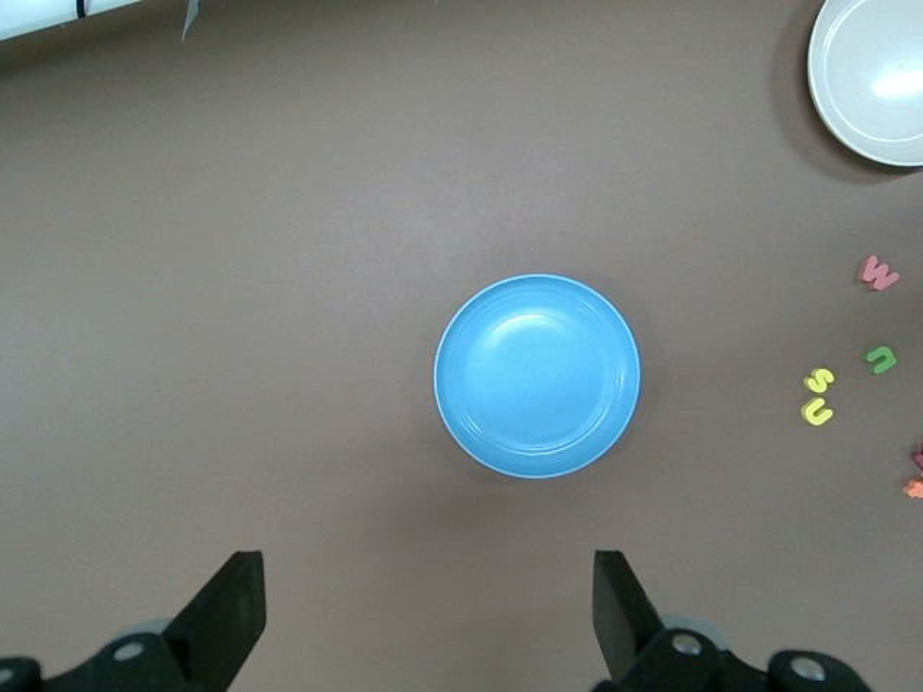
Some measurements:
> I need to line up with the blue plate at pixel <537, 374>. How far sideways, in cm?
8 right
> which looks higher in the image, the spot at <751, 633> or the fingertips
the fingertips
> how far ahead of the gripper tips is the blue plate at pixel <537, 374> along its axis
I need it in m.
0.39
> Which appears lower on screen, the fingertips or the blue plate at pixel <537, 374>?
the fingertips
